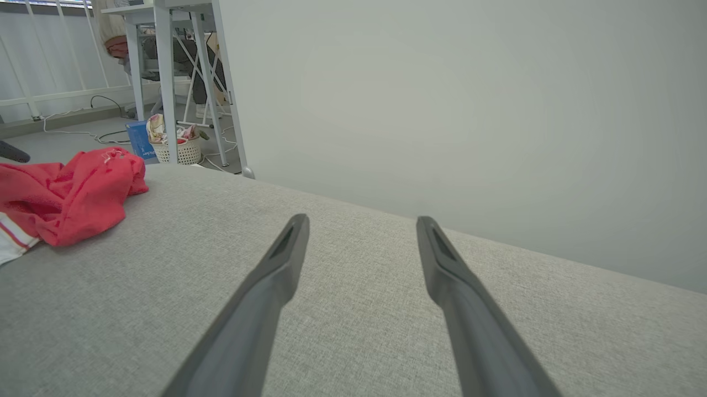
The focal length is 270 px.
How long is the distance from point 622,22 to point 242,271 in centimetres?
52.1

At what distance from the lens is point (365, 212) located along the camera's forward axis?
375mm

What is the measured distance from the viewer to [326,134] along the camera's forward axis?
24.11 inches

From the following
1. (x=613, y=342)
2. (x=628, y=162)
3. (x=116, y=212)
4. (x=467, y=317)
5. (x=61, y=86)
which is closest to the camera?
(x=467, y=317)

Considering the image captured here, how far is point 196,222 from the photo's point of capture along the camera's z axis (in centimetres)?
32.1

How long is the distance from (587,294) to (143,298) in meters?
0.389

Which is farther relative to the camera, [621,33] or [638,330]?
[621,33]

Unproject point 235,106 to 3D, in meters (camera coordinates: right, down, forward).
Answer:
(-0.312, -0.243, 0.723)

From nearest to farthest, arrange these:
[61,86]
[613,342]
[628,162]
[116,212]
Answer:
[613,342]
[116,212]
[628,162]
[61,86]

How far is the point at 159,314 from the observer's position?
20.6 cm

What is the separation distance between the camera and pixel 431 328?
20.1 centimetres

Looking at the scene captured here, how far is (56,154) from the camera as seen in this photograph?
1574 mm

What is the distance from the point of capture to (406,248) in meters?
0.292

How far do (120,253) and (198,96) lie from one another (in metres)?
2.439

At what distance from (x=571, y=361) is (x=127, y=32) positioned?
2072mm

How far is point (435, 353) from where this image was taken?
184mm

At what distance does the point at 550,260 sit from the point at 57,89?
3.305 meters

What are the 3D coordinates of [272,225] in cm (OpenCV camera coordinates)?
(-9.4, 3.3, 31.9)

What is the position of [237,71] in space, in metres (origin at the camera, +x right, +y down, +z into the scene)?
(-0.287, -0.311, 0.670)

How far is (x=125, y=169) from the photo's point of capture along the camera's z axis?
0.348 meters

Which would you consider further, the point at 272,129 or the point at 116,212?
the point at 272,129

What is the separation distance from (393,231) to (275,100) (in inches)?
18.80
